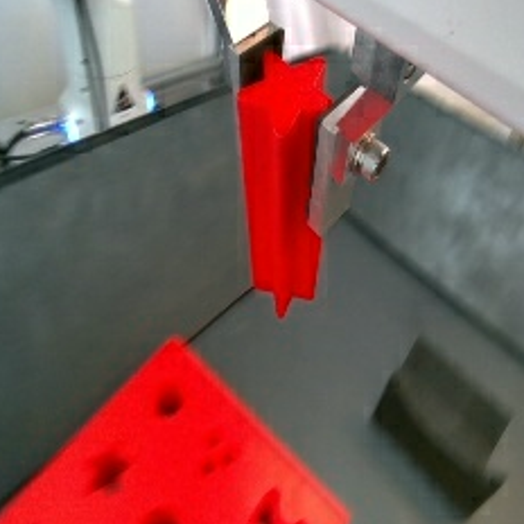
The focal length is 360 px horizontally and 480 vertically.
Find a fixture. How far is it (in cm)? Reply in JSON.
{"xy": [450, 418], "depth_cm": 43.1}
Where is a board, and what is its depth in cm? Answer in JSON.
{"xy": [177, 457], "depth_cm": 33.0}
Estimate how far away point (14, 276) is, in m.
0.35
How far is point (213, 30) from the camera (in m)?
1.05
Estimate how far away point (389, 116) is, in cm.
63.5
